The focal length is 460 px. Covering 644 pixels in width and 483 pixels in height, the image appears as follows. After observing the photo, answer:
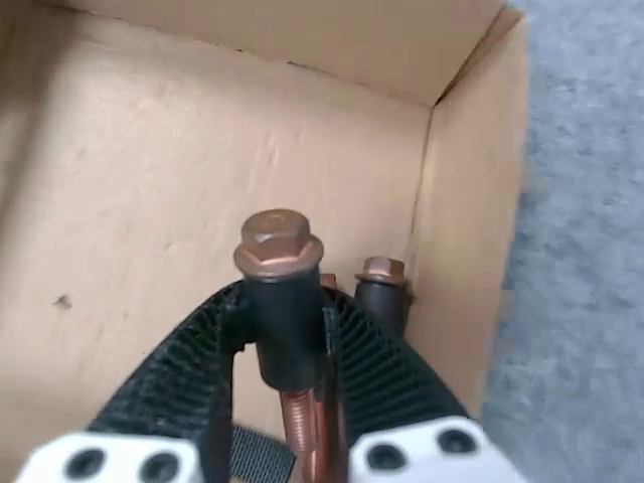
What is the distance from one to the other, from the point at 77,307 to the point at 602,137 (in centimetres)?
22.1

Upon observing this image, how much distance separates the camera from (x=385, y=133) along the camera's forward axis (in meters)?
0.18

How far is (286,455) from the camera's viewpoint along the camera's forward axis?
0.16m

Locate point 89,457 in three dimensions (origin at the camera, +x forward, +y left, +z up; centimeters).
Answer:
(7.5, 3.7, -3.6)

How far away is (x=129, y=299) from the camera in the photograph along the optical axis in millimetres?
169

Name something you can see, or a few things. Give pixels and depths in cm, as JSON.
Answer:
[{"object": "cardboard box", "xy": [463, 211], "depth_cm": 16.0}, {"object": "sleeved bolt", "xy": [279, 253], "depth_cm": 11.1}]

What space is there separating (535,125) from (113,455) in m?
0.19

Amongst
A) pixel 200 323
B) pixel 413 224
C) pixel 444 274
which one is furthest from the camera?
pixel 413 224

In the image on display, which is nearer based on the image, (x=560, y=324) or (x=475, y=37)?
(x=475, y=37)

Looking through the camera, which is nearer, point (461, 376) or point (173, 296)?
point (461, 376)

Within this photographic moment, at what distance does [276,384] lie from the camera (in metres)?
0.13

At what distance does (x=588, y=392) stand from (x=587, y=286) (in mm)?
42

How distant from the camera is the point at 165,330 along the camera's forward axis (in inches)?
6.62

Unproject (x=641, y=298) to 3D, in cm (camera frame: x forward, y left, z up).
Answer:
(18.6, -13.2, -2.5)

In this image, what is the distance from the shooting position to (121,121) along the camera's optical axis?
17.9cm

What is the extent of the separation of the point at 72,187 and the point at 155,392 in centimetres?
11.5

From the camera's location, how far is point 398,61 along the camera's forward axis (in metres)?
0.17

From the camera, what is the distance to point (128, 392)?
3.54 inches
